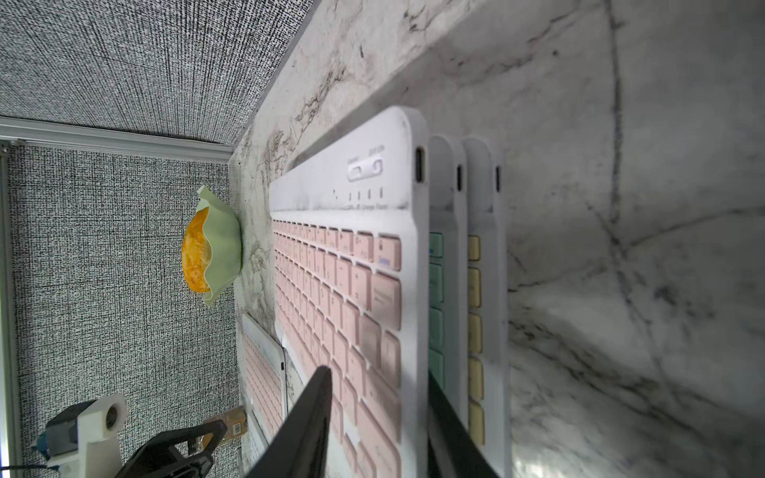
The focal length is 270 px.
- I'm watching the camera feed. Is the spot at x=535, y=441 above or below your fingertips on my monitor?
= below
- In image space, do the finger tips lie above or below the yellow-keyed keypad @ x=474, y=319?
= below
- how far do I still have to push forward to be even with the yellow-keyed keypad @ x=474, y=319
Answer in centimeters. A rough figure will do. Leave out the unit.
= 2
